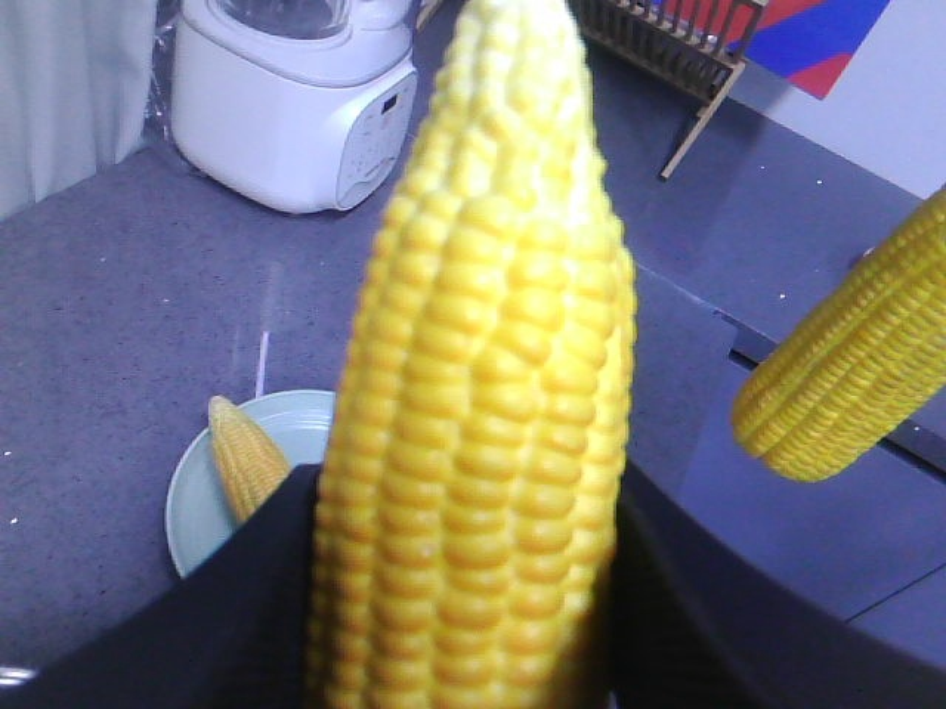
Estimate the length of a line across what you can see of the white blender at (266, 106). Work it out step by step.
Real size ≈ 23.5 cm
Endpoints: (172, 106), (411, 106)
Apparent size = 411 - 172 = 239 px
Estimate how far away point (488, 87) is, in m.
0.09
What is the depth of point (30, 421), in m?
0.53
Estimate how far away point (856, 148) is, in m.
1.25
